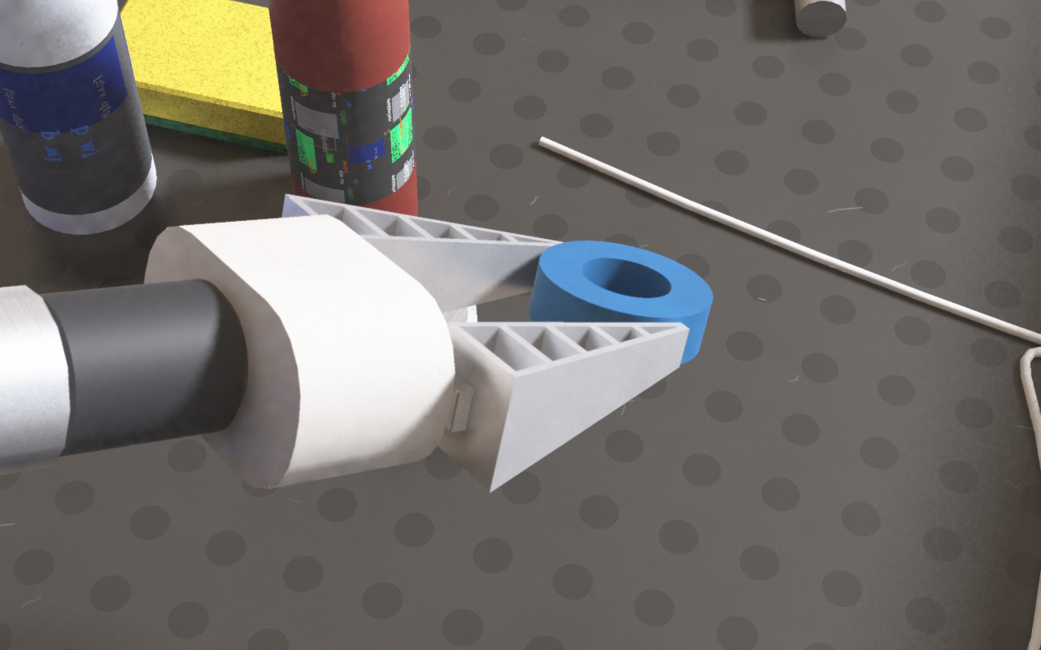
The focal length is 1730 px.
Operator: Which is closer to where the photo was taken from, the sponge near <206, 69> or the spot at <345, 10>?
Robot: The spot at <345, 10>.
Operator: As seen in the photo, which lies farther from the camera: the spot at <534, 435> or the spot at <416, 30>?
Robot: The spot at <416, 30>.
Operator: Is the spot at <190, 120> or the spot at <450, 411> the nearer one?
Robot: The spot at <450, 411>.
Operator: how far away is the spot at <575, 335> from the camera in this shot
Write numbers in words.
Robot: Fifty-four centimetres.
